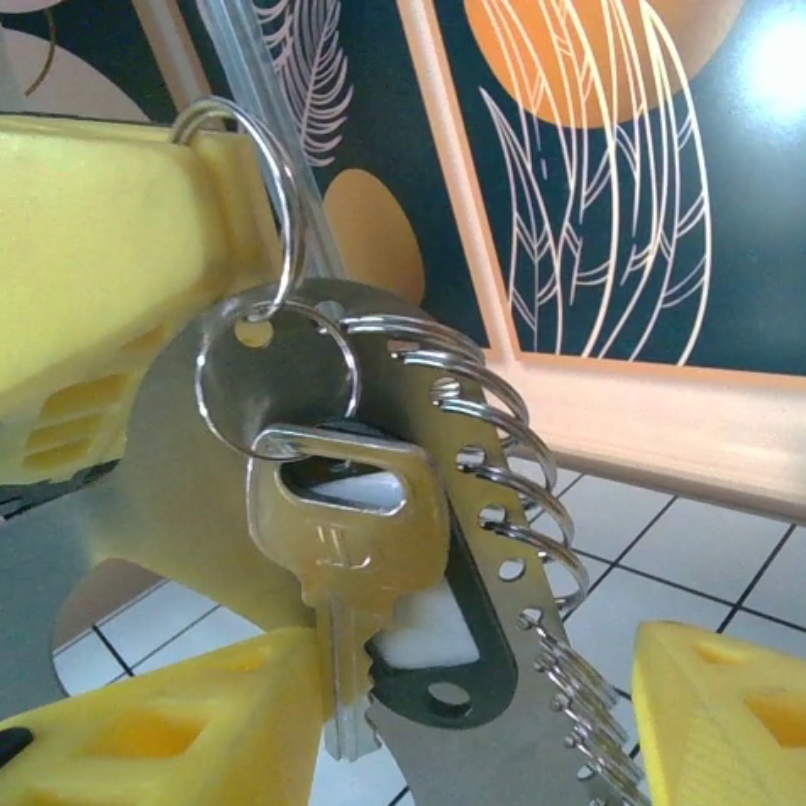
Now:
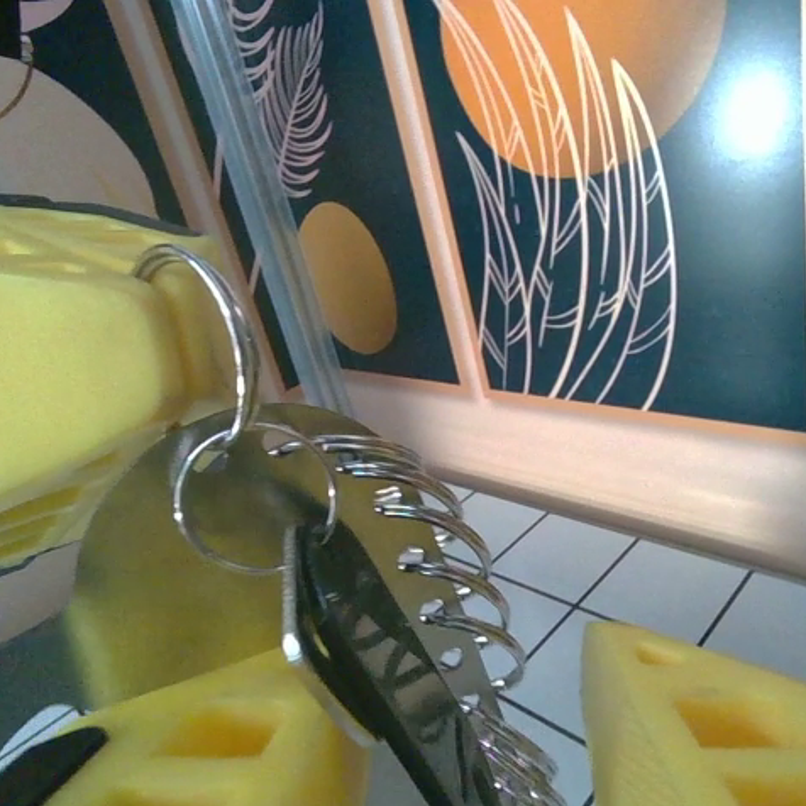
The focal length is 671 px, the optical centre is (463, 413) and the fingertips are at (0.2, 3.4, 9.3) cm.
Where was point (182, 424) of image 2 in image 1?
[226, 296]
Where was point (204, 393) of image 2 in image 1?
[247, 267]
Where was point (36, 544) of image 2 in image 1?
[84, 454]
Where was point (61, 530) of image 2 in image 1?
[108, 440]
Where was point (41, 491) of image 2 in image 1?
[89, 373]
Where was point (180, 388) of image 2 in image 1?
[223, 255]
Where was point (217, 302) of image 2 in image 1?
[264, 160]
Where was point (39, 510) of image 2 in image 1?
[87, 404]
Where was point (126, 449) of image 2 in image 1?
[170, 324]
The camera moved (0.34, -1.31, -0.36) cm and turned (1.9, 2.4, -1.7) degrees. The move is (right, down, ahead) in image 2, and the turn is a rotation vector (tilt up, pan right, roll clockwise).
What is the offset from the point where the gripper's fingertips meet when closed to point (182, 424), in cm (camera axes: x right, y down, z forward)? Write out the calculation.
In image 1: (226, 296)
Lens distortion: small
Without the rotation = (226, 296) rotated by (-1.9, -2.4, 1.7) degrees = (199, 310)
Shift in y = 310 - 424 = -114 px
Pixels from centre = 310 - 413 = -103 px
Depth = (focal length * move down - pixels from centre * move ahead) / shift = (671 * (-1.31) - (-103) * (-0.36)) / (-114) = (-879.01 - 37.08) / (-114) = -916.09 / (-114) = 8.0 cm
Right of the camera = (x - centre x) * depth / focal length = (182 - 463) * 8.0 / 671 = -3.4 cm
Down from the camera = (y - centre y) * depth / focal length = (424 - 413) * 8.0 / 671 = 0.1 cm
Offset = (right, down, depth) - fingertips = (-3.4, 0.1, 8.0) - (0.2, 3.4, 9.3) = (-3.6, -3.3, -1.3) cm
Between the fingers? no
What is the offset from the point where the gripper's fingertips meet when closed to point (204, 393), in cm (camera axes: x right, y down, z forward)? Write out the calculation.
In image 1: (247, 267)
Lens distortion: small
Without the rotation = (247, 267) rotated by (-1.9, -2.4, 1.7) degrees = (221, 281)
Shift in y = 281 - 393 = -112 px
Pixels from centre = 281 - 413 = -132 px
Depth = (focal length * move down - pixels from centre * move ahead) / shift = (671 * (-1.31) - (-132) * (-0.36)) / (-112) = (-879.01 - 47.52) / (-112) = -926.53 / (-112) = 8.3 cm
Right of the camera = (x - centre x) * depth / focal length = (204 - 463) * 8.3 / 671 = -3.2 cm
Down from the camera = (y - centre y) * depth / focal length = (393 - 413) * 8.3 / 671 = -0.2 cm
Offset = (right, down, depth) - fingertips = (-3.2, -0.2, 8.3) - (0.2, 3.4, 9.3) = (-3.4, -3.6, -1.0) cm
Between the fingers? no
